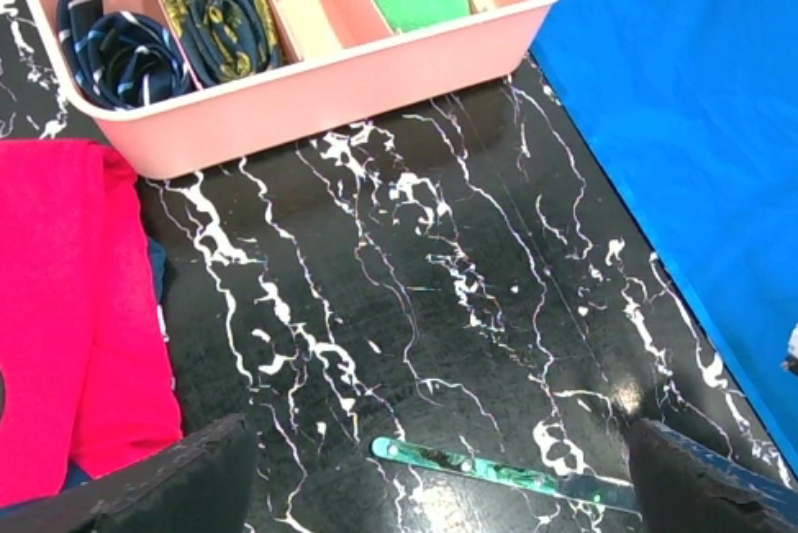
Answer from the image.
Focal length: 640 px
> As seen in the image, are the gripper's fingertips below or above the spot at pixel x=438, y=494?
In the image, the gripper's fingertips are above the spot at pixel x=438, y=494.
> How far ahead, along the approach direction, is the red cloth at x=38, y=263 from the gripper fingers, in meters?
About 0.175 meters, forward only.
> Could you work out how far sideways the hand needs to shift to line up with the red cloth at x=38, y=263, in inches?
My estimate is 8.9 inches left.
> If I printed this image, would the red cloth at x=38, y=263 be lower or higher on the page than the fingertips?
The red cloth at x=38, y=263 is higher in the image.
